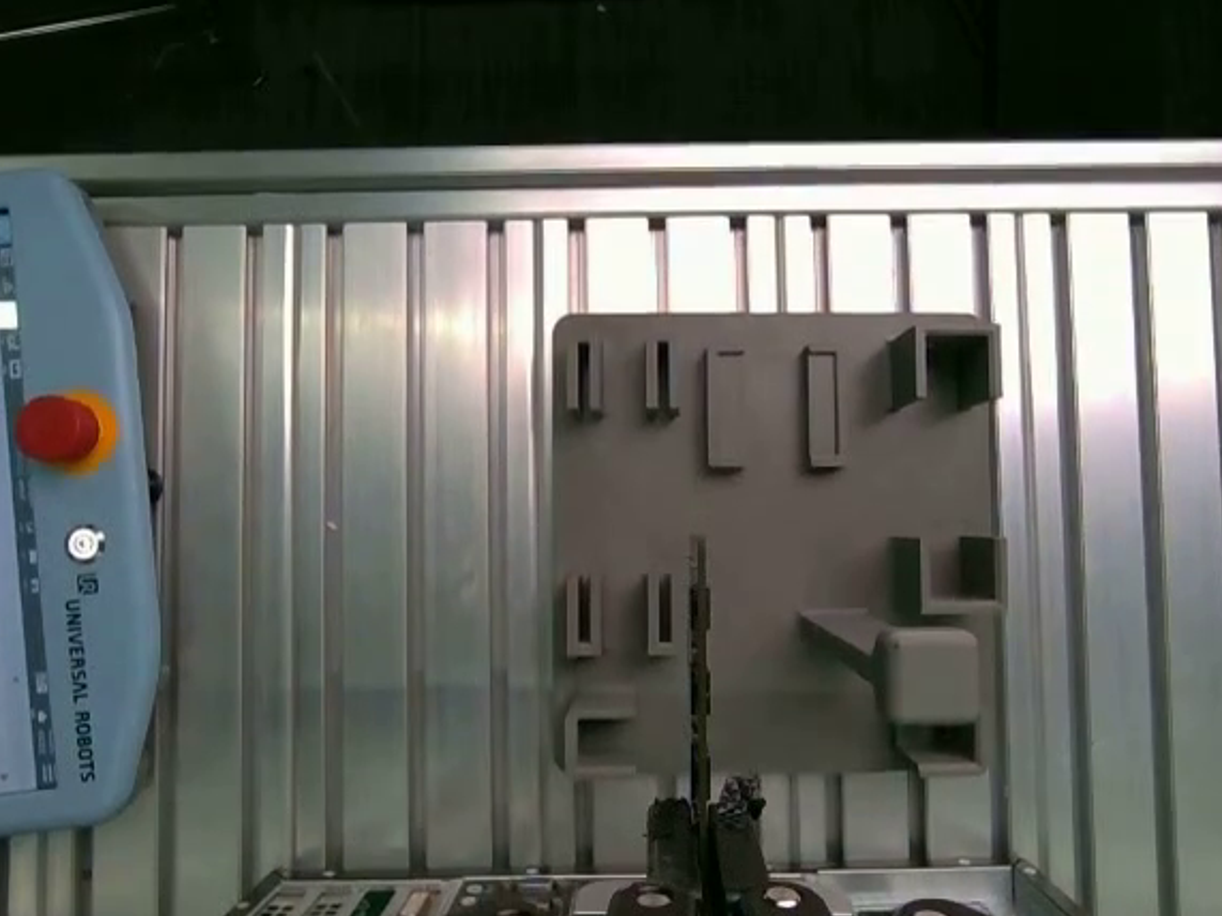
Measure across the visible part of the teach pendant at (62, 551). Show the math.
True span ≈ 28.8 cm
Edge pixels: (62, 178), (62, 827)
Span in pixels = 827 − 178 = 649 px
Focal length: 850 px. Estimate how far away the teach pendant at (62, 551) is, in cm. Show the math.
Distance from the camera = focal length × true span ÷ span in pixels = 850 × 28.8 ÷ 649 = 37.7 cm
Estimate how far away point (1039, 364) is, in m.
0.41
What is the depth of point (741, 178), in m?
0.42
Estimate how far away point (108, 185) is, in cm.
41.2
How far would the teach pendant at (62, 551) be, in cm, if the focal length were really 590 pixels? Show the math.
Distance from the camera = focal length × true span ÷ span in pixels = 590 × 28.8 ÷ 649 = 26.2 cm
